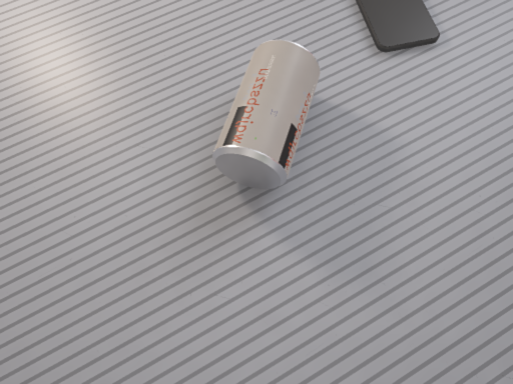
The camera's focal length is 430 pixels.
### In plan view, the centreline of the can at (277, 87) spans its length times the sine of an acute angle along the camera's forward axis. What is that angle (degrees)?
73

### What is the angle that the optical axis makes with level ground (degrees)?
66

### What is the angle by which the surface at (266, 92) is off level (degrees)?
5

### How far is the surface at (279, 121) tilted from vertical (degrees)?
62

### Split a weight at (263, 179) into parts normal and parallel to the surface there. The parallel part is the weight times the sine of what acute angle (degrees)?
90

